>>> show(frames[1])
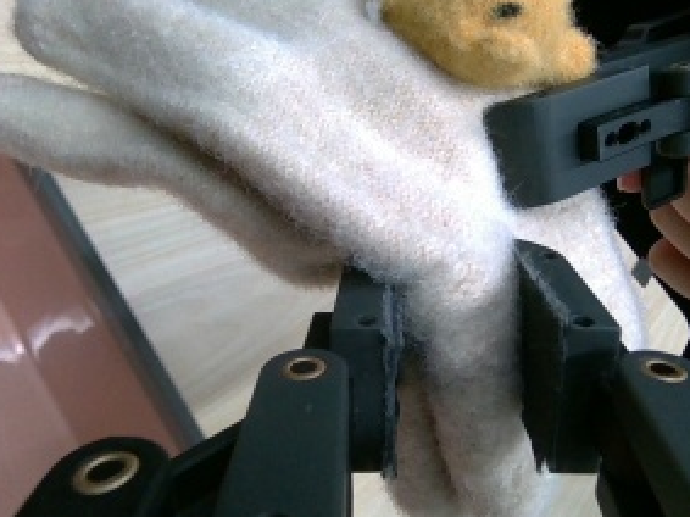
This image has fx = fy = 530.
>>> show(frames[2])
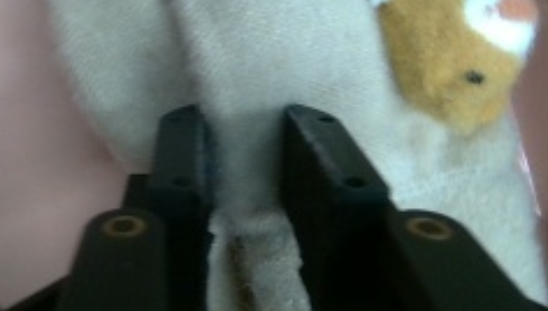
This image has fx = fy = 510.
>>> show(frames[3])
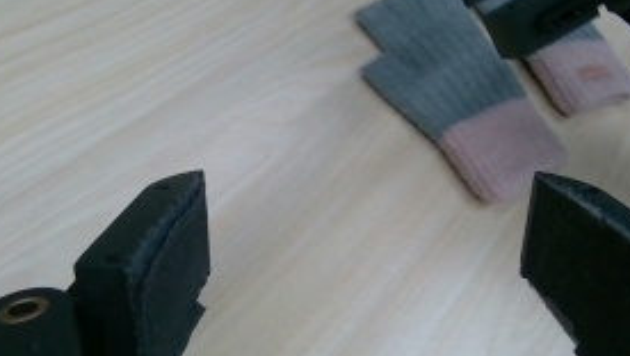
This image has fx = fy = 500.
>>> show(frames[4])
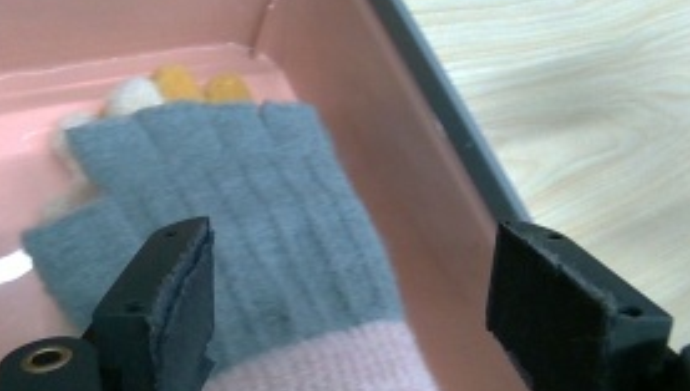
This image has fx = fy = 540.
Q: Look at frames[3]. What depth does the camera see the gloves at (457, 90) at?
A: 0.311 m
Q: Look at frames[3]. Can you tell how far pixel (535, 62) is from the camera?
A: 0.347 m
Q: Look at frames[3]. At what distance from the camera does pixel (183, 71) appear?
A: 0.277 m
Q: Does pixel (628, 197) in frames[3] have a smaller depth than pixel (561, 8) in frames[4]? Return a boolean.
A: true
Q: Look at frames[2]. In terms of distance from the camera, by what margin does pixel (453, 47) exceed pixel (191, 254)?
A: 0.035 m
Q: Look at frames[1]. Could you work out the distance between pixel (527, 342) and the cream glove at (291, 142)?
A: 0.055 m
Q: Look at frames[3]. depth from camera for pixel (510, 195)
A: 0.279 m
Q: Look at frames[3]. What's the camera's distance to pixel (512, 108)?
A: 0.312 m
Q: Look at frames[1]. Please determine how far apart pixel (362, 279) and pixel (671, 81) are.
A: 0.086 m
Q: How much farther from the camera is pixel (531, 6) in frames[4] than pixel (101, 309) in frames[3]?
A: 0.326 m
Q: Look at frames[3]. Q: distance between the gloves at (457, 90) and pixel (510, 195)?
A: 0.076 m
